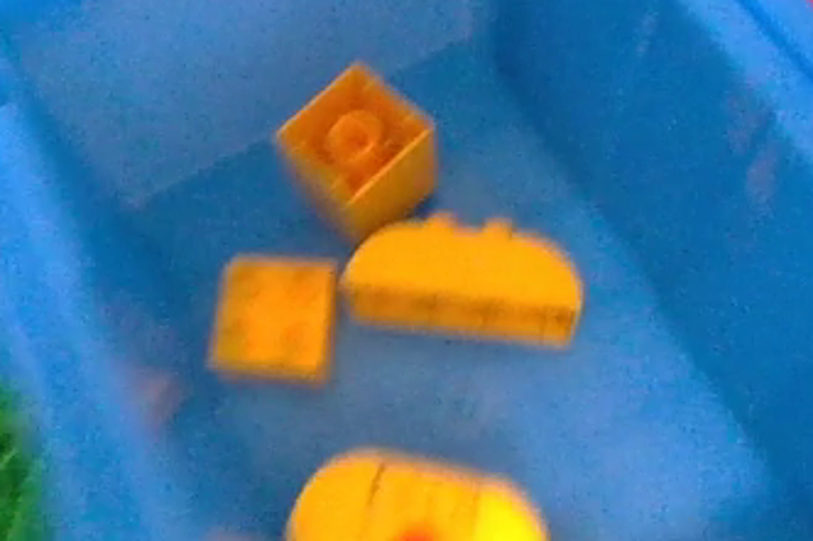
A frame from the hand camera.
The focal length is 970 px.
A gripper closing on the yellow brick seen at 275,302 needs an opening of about 1.3 inches.
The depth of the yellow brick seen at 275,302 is 11.0 inches.
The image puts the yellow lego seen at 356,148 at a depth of 10.8 inches.
